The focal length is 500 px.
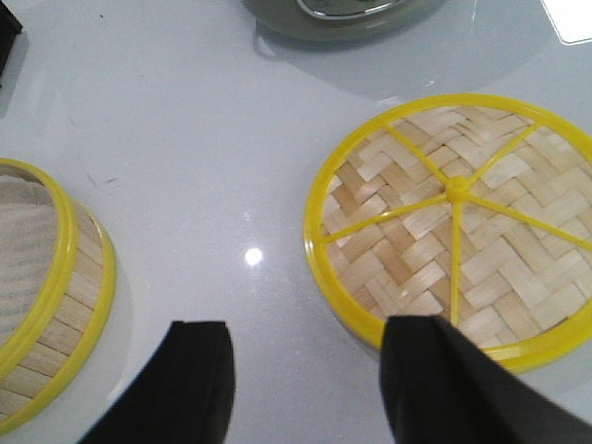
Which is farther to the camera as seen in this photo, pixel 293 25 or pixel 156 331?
pixel 293 25

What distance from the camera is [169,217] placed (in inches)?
17.20

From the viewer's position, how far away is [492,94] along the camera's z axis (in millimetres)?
429

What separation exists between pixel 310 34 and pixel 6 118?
0.346 metres

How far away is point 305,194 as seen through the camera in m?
0.419

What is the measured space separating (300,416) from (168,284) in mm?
149

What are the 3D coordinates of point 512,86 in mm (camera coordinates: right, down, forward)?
(182, -114, 429)

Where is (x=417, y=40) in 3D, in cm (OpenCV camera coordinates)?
(11.5, -17.1, 47.9)

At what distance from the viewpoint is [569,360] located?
313mm

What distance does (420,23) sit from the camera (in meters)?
0.491

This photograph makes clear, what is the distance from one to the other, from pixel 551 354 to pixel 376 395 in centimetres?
10.7

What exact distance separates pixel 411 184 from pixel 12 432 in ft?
1.104

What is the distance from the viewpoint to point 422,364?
92mm

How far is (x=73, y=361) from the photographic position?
14.61 inches

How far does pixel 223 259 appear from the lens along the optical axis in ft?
1.323

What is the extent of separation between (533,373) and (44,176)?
0.377 metres

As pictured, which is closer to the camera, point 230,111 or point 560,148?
point 560,148

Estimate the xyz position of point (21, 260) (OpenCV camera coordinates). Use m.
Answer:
(-0.219, 0.031, 0.406)

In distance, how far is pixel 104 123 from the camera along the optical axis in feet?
1.698

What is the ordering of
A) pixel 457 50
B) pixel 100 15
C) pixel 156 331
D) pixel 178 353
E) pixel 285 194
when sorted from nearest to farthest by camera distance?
pixel 178 353
pixel 156 331
pixel 285 194
pixel 457 50
pixel 100 15

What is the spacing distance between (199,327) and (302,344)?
0.859 ft

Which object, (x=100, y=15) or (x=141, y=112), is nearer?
(x=141, y=112)

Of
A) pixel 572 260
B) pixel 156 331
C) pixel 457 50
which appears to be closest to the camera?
pixel 572 260
